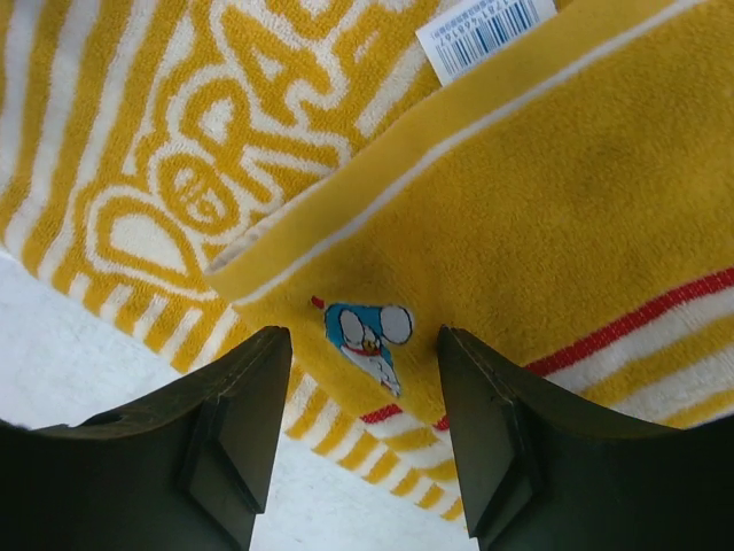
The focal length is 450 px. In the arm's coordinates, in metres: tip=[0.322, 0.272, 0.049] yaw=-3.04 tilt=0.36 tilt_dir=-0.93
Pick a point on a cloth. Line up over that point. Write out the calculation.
Cloth: at (541, 209)
Where the gripper would land: (358, 321)
Offset right in the image ~ 0.055 m
Offset up in the image ~ 0.038 m
Image right, in the arm's axes = (cos(yaw), sin(yaw)) = (cos(-3.04), sin(-3.04)) = (-0.995, -0.101)
Image up, in the arm's axes = (-sin(yaw), cos(yaw)) = (0.101, -0.995)
Move = offset right * image right + offset up * image up = 0.055 * (-0.995, -0.101) + 0.038 * (0.101, -0.995) = (-0.051, -0.043) m
Goal = tip + move = (0.322, 0.272) + (-0.051, -0.043) = (0.271, 0.229) m
Distance to move = sqrt((-0.051)**2 + (-0.043)**2) = 0.067 m
Lined up already (within 0.02 m)? 0.067 >= 0.02, so no
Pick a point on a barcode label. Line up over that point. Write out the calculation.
Barcode label: at (475, 29)
Where the gripper would land: (358, 321)
Offset right in the image ~ 0.029 m
Offset up in the image ~ 0.087 m
Image right, in the arm's axes = (cos(yaw), sin(yaw)) = (cos(-3.04), sin(-3.04)) = (-0.995, -0.101)
Image up, in the arm's axes = (-sin(yaw), cos(yaw)) = (0.101, -0.995)
Move = offset right * image right + offset up * image up = 0.029 * (-0.995, -0.101) + 0.087 * (0.101, -0.995) = (-0.020, -0.089) m
Goal = tip + move = (0.322, 0.272) + (-0.020, -0.089) = (0.302, 0.183) m
Distance to move = sqrt((-0.020)**2 + (-0.089)**2) = 0.091 m
Lined up already (within 0.02 m)? 0.091 >= 0.02, so no
